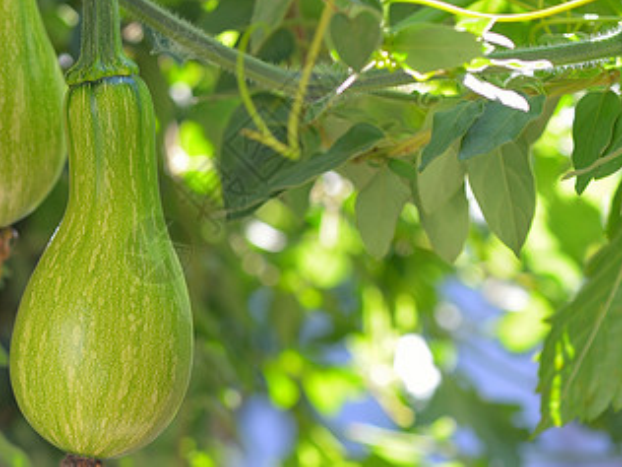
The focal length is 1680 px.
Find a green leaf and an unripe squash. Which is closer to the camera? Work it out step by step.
Green leaf: pixel (298, 172), depth: about 92.6 cm
Unripe squash: pixel (105, 290), depth: about 82.2 cm
Depths: 82.2 < 92.6
Closer: unripe squash
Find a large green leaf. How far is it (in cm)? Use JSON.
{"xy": [504, 192], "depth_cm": 91.7}
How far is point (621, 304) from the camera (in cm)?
98.9
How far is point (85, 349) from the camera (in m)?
0.816
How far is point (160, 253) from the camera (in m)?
0.845
